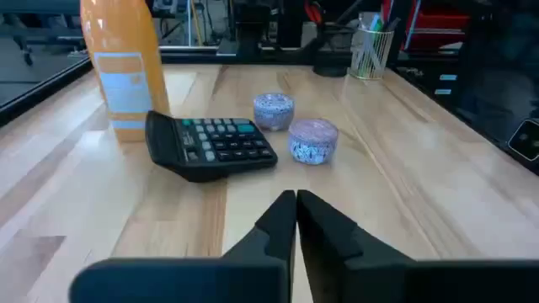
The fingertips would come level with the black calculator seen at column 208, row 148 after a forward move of 20 cm.
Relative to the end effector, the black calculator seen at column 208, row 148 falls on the left.
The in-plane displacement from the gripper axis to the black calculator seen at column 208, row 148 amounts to 8 cm left and 5 cm down.
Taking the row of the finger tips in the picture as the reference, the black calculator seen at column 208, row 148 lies above it.
